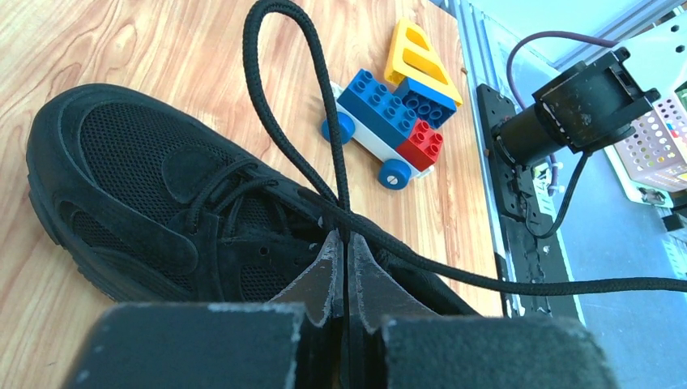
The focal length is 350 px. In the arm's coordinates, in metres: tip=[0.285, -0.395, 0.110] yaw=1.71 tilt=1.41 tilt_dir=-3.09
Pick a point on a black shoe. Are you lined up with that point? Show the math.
Black shoe: pixel (182, 224)
Spot straight below the gripper: (274, 290)
Gap right in the image ≈ -0.063 m
Gap up in the image ≈ 0.003 m
Image right, in the arm's axes = (cos(yaw), sin(yaw)) = (cos(1.71), sin(1.71)) = (-0.139, 0.990)
Image up, in the arm's axes = (-sin(yaw), cos(yaw)) = (-0.990, -0.139)
Move = gap right · image right + gap up · image up = -0.063 · (-0.139, 0.990) + 0.003 · (-0.990, -0.139) = (0.006, -0.063) m
Target = tip + move = (0.285, -0.395) + (0.006, -0.063) = (0.291, -0.458) m
Distance to move = √(0.006² + (-0.063)²) = 0.063 m
Lined up (within 0.02 m)? 0.063 ≥ 0.02, so no
